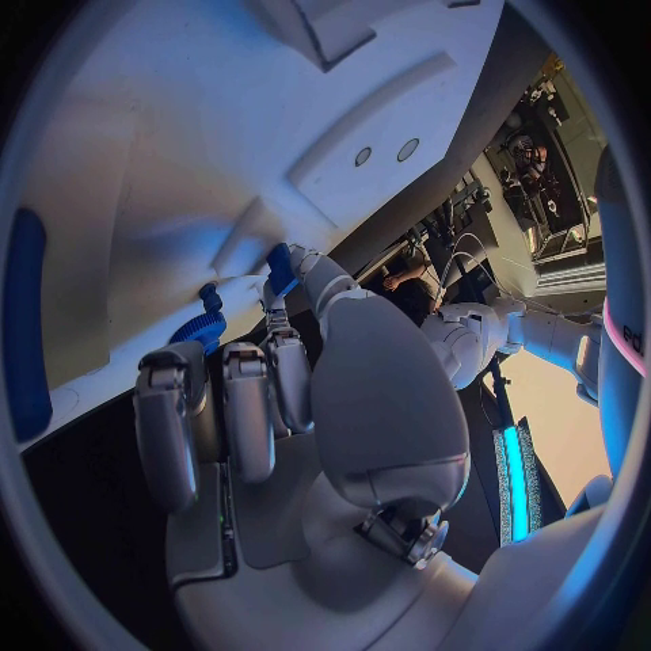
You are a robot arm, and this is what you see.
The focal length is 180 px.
<question>i need the depth for the spot at (219, 189)
a) 42 mm b) 66 mm c) 162 mm d) 103 mm</question>
<answer>b)</answer>
<question>Camera-to-spot at (280, 263) range?
a) 279 mm b) 133 mm c) 64 mm d) 30 mm</question>
<answer>b)</answer>
<question>Using depth, how far is the spot at (231, 273) from the spot at (270, 190)?
a) 57 mm b) 90 mm</question>
<answer>a)</answer>
